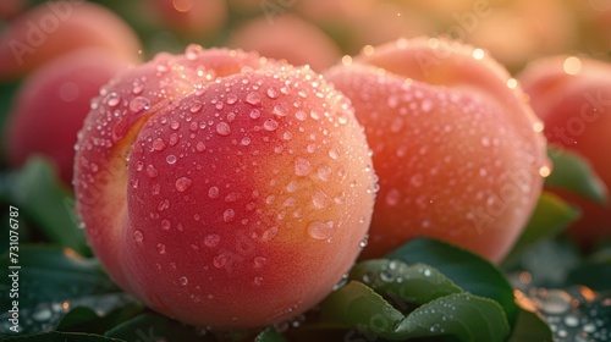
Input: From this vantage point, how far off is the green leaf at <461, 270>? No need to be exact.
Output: 0.29 m
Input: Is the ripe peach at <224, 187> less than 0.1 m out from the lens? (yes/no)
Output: no
